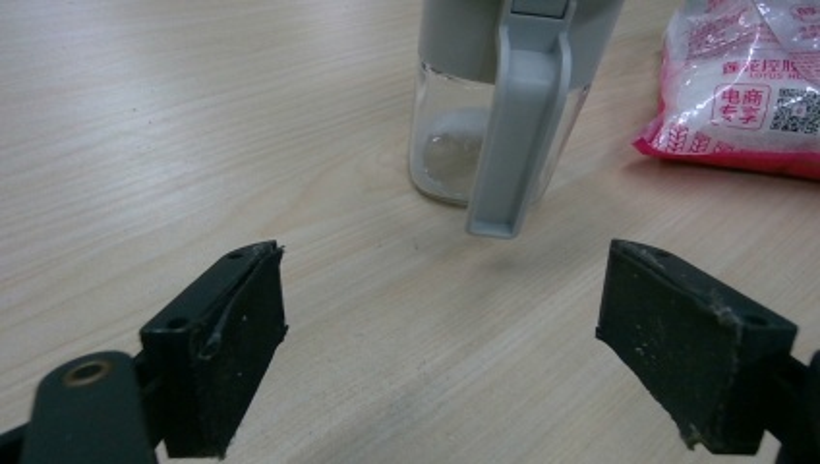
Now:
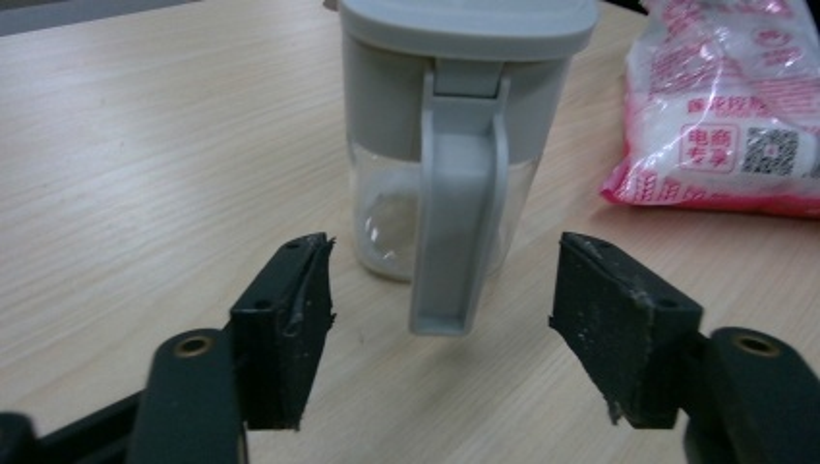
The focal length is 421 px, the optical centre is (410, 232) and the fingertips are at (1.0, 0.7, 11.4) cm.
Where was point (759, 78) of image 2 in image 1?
[795, 50]
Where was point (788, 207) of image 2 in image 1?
[811, 167]
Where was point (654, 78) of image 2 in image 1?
[692, 45]
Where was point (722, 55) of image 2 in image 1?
[759, 22]
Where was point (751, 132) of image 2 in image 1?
[781, 93]
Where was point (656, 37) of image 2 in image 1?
[696, 9]
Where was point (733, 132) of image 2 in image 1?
[765, 92]
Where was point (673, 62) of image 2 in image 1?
[712, 31]
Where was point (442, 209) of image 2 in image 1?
[510, 114]
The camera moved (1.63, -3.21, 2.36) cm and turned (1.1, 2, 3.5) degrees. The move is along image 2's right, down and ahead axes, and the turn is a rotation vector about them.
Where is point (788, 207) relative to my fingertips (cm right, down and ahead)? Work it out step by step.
Same point in image 1: (811, 167)
Lens distortion: small
Corrected for the turn = (811, 167) rotated by (-1.1, -2, -3.5) degrees = (778, 154)
Shift in y = 154 − 207 = -53 px
Pixels from centre = 154 − 232 = -78 px
Depth = (focal length × move down − pixels from centre × move ahead) / shift = (421 × (-3.21) − (-78) × 2.36) / (-53) = (-1351.41 − (-184.08)) / (-53) = -1167.33 / (-53) = 22.0 cm
Right of the camera ≈ 20.0 cm
Down from the camera ≈ -1.3 cm
From the fingertips = (right, down, depth) − fingertips = (20.0, -1.3, 22.0) − (1.0, 0.7, 11.4) = (19.0, -2.0, 10.6) cm
Is that point where the fingertips would close? no
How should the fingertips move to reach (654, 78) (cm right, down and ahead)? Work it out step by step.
Same point in image 1: (692, 45)
Lens distortion: small
Corrected for the turn = (692, 45) rotated by (-1.1, -2, -3.5) degrees = (658, 43)
Shift in y = 43 − 78 = -35 px
Pixels from centre = 43 − 232 = -189 px
Depth = (focal length × move down − pixels from centre × move ahead) / shift = (421 × (-3.21) − (-189) × 2.36) / (-35) = (-1351.41 − (-446.04)) / (-35) = -905.37 / (-35) = 25.9 cm
Right of the camera ≈ 15.2 cm
Down from the camera ≈ -9.5 cm
From the fingertips = (right, down, depth) − fingertips = (15.2, -9.5, 25.9) − (1.0, 0.7, 11.4) = (14.2, -10.2, 14.5) cm
Is that point where the fingertips would close? no
